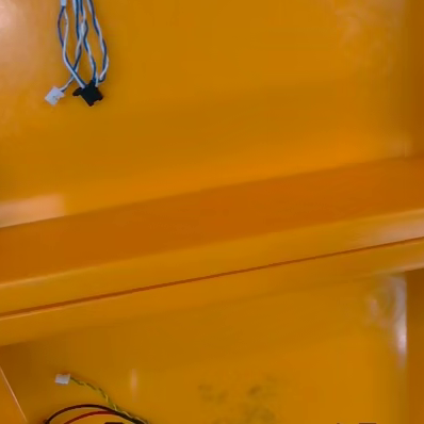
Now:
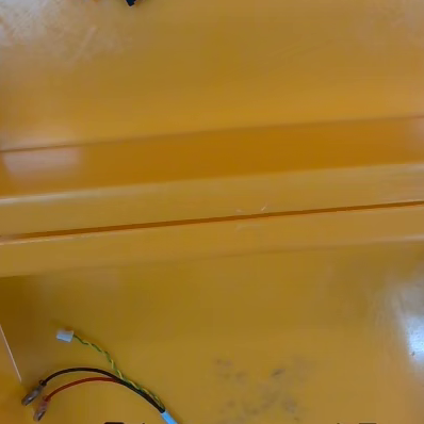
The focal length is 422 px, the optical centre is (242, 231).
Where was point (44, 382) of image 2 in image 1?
[47, 422]
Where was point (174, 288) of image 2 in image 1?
[154, 329]
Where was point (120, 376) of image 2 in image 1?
[115, 408]
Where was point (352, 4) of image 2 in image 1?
[276, 86]
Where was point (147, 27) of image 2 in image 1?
[107, 120]
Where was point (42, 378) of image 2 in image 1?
[45, 418]
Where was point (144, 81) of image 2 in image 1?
[109, 163]
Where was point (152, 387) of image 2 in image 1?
[145, 415]
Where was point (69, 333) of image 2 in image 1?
[66, 377]
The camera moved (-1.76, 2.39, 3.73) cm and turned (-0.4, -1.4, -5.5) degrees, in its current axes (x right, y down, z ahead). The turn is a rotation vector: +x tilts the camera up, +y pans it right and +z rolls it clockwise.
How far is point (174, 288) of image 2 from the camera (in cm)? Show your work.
Same point in image 1: (154, 329)
Lens distortion: small
Corrected for the turn = (154, 329) rotated by (0.4, 1.4, 5.5) degrees = (156, 317)
Disparity in y = 317 - 288 = 29 px
Pixels from centre = 317 - 231 = 86 px
Depth = (focal length · move down - pixels from centre · move ahead) / disparity = (422 · 2.39 - 86 · 3.73) / 29 = (1008.58 - 320.78) / 29 = 687.8 / 29 = 23.7 cm
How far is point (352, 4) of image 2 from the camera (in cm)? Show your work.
Same point in image 1: (276, 86)
Lens distortion: small
Corrected for the turn = (276, 86) rotated by (0.4, 1.4, 5.5) degrees = (300, 87)
Disparity in y = 87 - 4 = 83 px
Pixels from centre = 87 - 231 = -144 px
Depth = (focal length · move down - pixels from centre · move ahead) / disparity = (422 · 2.39 - (-144) · 3.73) / 83 = (1008.58 - (-537.12)) / 83 = 1545.7 / 83 = 18.6 cm
